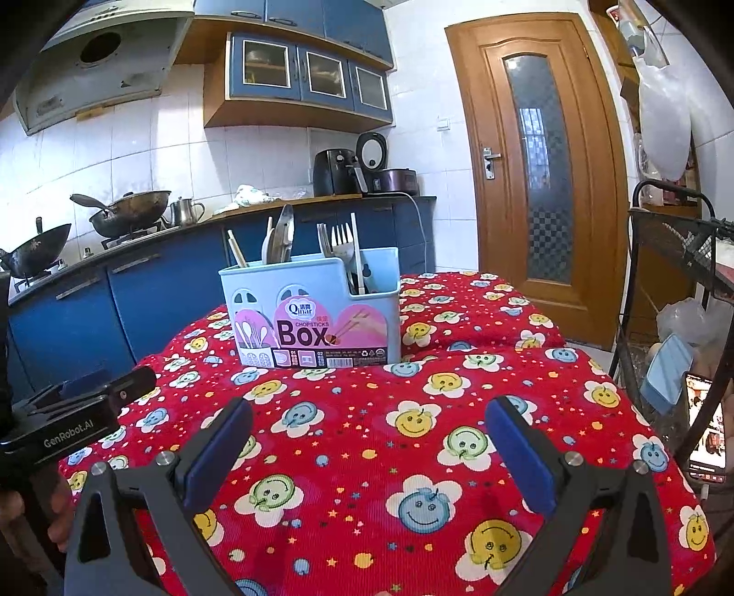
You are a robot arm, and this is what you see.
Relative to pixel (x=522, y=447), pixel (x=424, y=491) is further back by 5.6 centimetres.
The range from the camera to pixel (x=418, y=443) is 16.9 centimetres.
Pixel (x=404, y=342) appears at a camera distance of 32.6 centimetres.
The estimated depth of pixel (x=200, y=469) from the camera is 6.3 centimetres.
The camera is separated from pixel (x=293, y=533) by 11.2 centimetres.
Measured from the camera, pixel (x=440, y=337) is 31.9 centimetres away.
